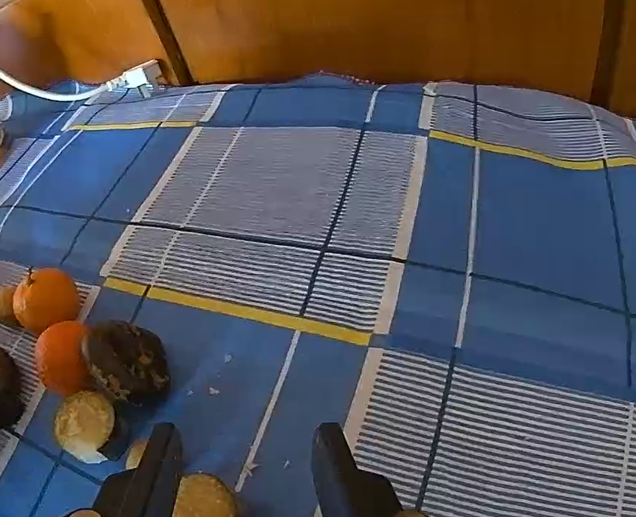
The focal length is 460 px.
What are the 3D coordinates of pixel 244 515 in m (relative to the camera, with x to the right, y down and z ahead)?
(-0.028, 0.108, 0.167)

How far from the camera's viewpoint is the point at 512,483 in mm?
162

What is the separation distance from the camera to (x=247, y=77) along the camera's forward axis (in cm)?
40.6

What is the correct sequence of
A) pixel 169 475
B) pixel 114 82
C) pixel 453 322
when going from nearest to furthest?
pixel 169 475, pixel 453 322, pixel 114 82

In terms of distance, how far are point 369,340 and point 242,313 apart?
67 millimetres

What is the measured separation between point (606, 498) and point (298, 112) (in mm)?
313

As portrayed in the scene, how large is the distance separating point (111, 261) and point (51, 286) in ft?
0.162

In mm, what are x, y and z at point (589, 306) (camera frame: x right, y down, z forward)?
(142, 20, 206)

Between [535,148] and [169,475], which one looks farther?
[535,148]

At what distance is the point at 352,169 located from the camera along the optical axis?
0.937 feet

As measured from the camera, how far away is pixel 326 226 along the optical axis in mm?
261

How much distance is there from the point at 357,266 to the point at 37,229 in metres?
0.242

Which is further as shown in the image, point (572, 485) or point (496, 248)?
point (496, 248)

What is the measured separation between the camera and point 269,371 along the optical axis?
0.210 m

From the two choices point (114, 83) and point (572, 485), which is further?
point (114, 83)

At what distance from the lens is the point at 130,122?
37.3cm

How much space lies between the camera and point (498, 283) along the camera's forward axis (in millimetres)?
221

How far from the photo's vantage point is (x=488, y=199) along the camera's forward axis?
25.7 cm

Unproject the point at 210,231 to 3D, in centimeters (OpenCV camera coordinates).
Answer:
(-6.5, -1.7, 27.2)

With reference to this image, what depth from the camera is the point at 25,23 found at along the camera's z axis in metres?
0.379

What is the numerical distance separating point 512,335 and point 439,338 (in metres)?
0.037

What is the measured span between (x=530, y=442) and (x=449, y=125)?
0.212 metres

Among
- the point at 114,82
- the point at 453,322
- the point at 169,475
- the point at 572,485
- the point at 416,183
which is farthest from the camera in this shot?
the point at 114,82
